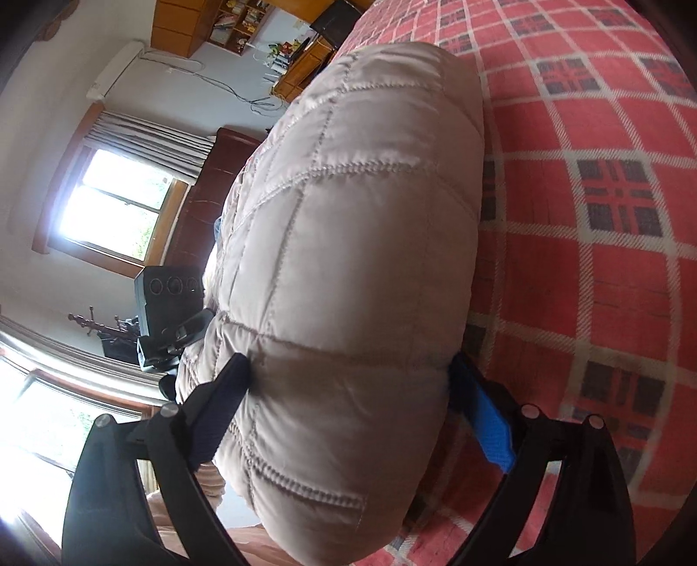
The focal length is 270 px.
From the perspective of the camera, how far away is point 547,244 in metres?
0.10

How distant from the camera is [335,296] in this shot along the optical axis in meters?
0.10

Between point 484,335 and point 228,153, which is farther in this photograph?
point 228,153

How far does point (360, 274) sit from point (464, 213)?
56 millimetres

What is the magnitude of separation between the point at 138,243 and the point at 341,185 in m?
2.88

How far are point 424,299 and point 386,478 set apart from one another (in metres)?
0.08

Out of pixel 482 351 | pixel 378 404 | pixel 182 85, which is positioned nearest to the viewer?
pixel 378 404

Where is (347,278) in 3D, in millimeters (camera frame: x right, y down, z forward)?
(-1, -3, 98)

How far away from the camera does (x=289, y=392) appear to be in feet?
0.33

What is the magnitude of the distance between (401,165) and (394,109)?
0.04 meters

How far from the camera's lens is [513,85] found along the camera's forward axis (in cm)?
12.8

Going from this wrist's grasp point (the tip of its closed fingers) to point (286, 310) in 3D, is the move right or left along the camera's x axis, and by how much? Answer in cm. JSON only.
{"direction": "left", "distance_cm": 2.8}

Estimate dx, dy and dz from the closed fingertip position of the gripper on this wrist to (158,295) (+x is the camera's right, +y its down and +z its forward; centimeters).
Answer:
(-21.1, -2.5, 10.8)

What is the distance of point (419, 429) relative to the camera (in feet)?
0.33

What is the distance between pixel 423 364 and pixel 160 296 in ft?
0.91

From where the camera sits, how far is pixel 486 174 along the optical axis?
139mm

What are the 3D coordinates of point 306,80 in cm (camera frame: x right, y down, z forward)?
(-47.5, -218.4, 220.6)

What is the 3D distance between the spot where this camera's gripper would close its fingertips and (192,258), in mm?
2575

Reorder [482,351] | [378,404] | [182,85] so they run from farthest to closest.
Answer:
[182,85] → [482,351] → [378,404]

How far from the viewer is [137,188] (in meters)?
1.92

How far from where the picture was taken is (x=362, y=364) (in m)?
0.09

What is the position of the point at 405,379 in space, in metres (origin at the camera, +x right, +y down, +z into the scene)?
(0.020, 0.035, 0.095)

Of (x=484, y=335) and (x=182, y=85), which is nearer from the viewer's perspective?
(x=484, y=335)

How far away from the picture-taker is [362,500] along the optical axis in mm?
84

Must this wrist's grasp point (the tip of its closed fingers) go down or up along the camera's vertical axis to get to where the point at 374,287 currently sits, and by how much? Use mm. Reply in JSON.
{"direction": "up", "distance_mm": 36}

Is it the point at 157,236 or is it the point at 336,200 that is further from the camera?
the point at 157,236

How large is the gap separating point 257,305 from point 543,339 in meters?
0.13
